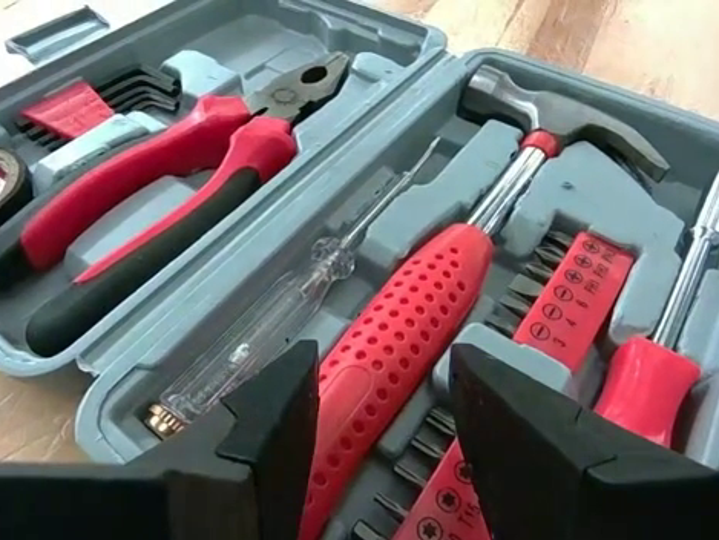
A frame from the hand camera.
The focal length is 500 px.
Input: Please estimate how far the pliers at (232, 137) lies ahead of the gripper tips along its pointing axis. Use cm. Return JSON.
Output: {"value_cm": 8.1}
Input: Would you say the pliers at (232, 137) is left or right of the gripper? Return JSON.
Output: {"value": "left"}
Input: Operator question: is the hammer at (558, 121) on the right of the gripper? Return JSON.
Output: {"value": true}
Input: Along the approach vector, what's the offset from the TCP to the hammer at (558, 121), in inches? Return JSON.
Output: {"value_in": 4.0}
